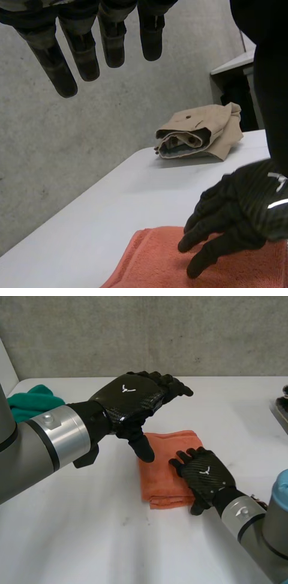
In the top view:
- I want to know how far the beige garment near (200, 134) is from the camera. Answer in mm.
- Around 597 mm
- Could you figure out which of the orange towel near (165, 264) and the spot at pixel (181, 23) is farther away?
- The spot at pixel (181, 23)
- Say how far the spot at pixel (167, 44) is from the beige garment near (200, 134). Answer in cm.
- Around 87.2 cm
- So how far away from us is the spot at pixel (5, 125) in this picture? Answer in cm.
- Around 64.4 cm
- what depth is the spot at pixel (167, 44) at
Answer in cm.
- Around 129.4 cm
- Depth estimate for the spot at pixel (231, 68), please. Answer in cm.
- Around 161.0 cm
